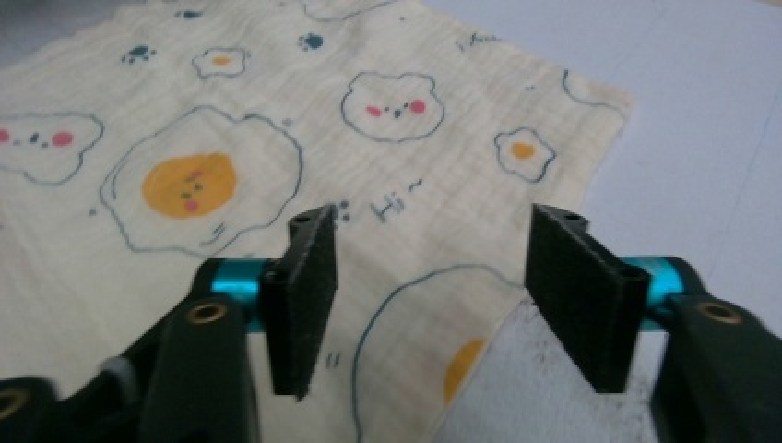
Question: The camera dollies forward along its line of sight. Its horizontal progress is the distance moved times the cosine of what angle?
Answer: 54 degrees

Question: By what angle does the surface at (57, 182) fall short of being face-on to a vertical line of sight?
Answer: 0 degrees

